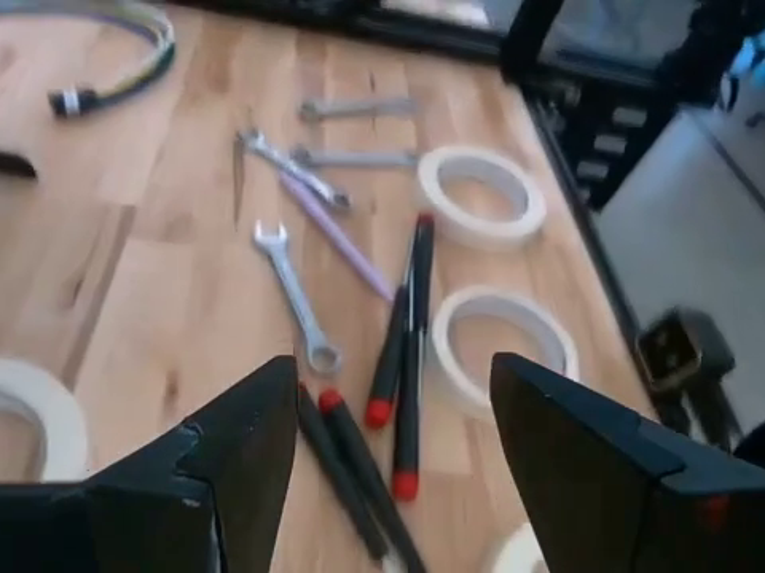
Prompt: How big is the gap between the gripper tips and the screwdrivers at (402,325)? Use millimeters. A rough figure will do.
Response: 233mm

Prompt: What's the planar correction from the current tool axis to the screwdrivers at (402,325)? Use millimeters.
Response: right by 24mm, down by 82mm

